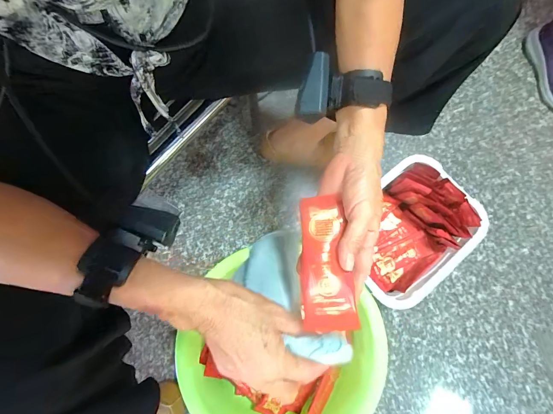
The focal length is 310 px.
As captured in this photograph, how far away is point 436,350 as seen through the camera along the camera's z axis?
1.961 feet

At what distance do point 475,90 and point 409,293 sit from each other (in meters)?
0.513

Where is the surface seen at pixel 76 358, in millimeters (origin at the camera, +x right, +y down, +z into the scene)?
(-179, 135, 276)

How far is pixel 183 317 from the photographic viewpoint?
25.8cm

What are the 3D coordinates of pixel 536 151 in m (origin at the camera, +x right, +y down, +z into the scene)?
(0.577, -0.123, 0.685)

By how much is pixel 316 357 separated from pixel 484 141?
66.0cm

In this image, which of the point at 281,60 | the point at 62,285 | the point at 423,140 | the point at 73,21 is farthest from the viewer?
the point at 423,140

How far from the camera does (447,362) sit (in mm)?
593

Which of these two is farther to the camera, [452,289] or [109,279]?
[452,289]

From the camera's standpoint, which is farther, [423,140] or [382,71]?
[423,140]

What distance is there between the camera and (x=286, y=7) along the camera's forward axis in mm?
501

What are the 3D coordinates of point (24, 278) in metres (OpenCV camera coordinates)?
(-0.192, 0.055, 0.236)

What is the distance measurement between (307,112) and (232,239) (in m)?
0.378

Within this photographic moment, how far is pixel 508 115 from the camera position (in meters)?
0.701

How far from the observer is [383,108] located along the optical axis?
317 mm

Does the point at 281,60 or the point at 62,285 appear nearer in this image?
the point at 62,285

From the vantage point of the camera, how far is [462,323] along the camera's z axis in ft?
1.999

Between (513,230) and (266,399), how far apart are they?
59.9 centimetres

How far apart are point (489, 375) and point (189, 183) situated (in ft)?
2.314

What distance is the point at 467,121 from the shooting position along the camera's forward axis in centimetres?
70.1

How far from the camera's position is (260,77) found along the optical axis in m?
0.531

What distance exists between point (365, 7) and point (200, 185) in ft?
1.556

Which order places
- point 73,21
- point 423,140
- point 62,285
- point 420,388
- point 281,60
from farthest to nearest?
point 423,140 → point 420,388 → point 281,60 → point 73,21 → point 62,285
